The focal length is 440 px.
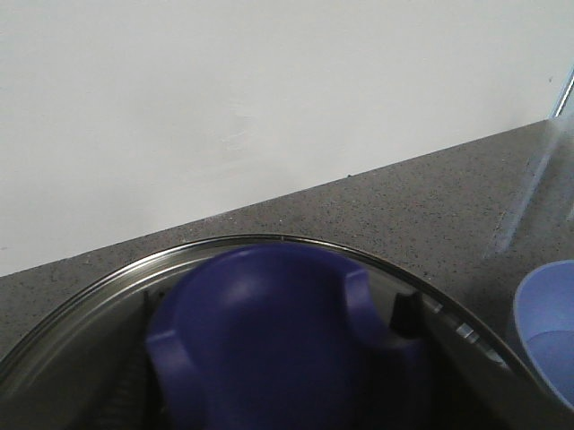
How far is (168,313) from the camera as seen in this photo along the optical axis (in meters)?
0.094

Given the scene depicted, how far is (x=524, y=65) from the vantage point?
1.832 feet

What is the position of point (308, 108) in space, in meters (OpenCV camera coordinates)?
(0.020, -0.083, 0.416)

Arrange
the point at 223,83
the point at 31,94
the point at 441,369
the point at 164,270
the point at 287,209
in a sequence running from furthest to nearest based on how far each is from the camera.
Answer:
the point at 287,209 → the point at 223,83 → the point at 31,94 → the point at 164,270 → the point at 441,369

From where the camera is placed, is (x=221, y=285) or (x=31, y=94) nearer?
(x=221, y=285)

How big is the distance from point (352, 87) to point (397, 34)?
63 millimetres

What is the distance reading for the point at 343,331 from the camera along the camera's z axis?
10.3 centimetres

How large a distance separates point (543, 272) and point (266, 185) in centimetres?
25.0

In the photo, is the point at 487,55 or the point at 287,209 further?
the point at 487,55

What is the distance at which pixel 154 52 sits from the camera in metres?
0.314

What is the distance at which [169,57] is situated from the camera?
32.2 cm

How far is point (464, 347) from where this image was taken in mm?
84

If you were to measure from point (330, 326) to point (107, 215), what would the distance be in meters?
0.311

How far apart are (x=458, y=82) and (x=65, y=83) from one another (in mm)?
409

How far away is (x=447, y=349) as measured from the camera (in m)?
0.082

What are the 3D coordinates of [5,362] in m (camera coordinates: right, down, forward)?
(-0.092, 0.054, 0.145)

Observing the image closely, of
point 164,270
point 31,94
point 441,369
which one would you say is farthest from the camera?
point 31,94

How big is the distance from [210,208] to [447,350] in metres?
0.358

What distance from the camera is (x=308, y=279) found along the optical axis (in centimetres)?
11.0

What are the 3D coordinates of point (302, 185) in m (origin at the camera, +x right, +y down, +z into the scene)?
(0.016, -0.012, 0.474)

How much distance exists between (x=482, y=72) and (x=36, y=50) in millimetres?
458

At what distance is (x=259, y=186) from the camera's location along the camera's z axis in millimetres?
442

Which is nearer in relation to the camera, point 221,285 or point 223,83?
point 221,285
